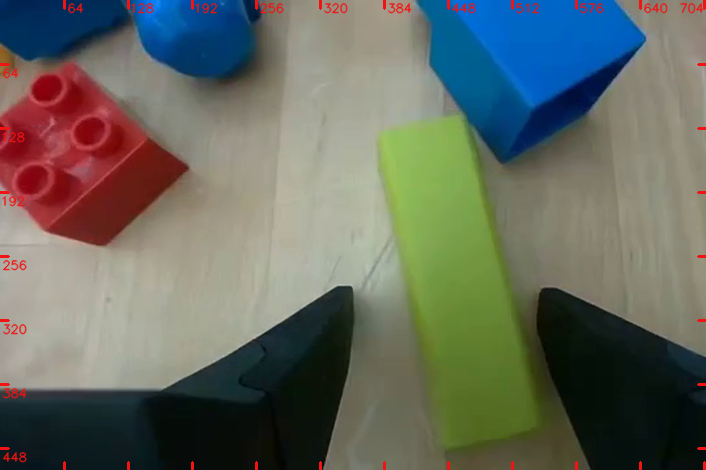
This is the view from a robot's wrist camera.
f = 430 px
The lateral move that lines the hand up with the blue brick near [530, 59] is 1.6 cm right.
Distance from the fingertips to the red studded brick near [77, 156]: 9.7 cm.
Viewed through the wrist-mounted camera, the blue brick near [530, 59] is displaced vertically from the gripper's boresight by 6.1 cm up.
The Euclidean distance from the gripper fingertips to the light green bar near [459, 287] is 1.6 cm.
